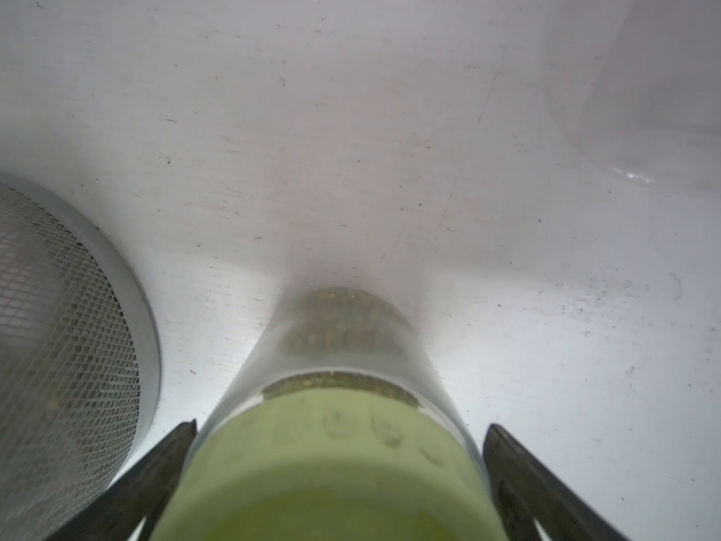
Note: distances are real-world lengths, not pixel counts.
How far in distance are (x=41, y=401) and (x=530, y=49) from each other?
0.240m

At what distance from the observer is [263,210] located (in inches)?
5.96

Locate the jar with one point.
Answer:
[337, 336]

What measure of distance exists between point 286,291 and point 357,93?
98 mm

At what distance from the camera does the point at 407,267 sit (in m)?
0.161

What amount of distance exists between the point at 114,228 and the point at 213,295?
0.196ft

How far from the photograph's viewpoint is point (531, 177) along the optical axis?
157mm

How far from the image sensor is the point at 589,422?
0.186 m

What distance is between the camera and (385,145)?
0.490ft

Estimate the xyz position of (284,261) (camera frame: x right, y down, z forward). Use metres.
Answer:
(-0.041, -0.005, 0.157)

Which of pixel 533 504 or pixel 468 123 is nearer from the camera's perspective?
pixel 533 504

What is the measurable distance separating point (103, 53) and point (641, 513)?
383 mm

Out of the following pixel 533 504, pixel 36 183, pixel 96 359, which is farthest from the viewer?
pixel 36 183

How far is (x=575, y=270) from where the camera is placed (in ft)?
0.550

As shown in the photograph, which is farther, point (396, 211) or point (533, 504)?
point (396, 211)

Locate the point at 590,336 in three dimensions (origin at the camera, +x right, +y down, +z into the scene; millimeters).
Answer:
(125, 34, 176)

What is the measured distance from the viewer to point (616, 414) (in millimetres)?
186

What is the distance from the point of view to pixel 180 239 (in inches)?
5.95
